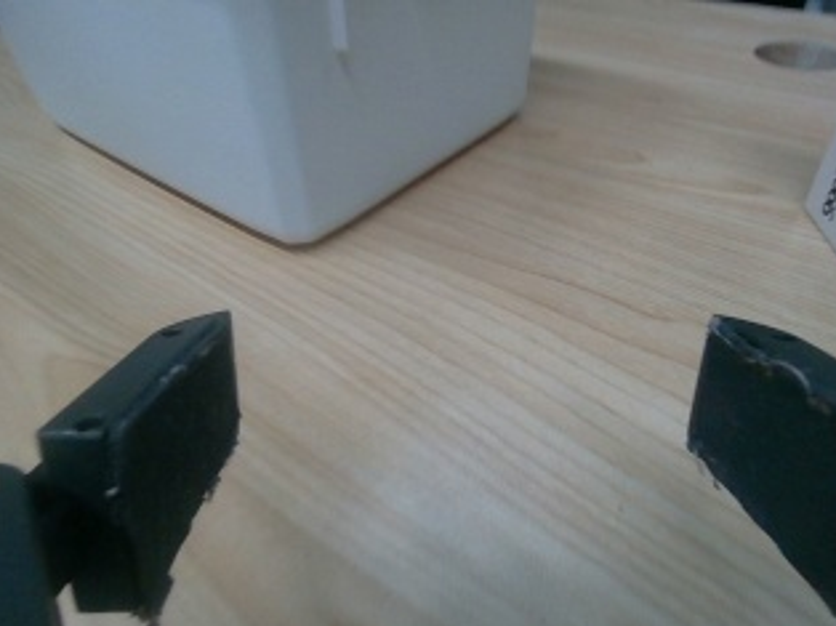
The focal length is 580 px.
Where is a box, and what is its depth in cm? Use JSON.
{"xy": [283, 105], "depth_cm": 17.7}
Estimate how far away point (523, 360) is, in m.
0.171
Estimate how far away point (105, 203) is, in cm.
25.3
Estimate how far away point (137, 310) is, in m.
0.199
